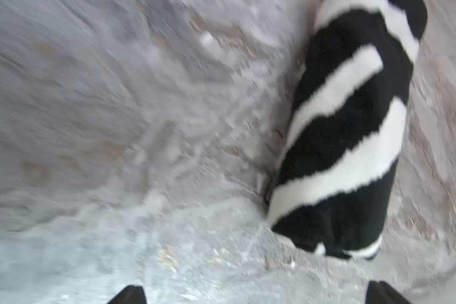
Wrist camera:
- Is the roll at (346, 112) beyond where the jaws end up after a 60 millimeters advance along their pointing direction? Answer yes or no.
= yes
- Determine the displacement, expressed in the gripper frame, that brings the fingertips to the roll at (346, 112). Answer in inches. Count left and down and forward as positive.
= [-3.0, -0.9, 5.4]
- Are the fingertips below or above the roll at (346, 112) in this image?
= below
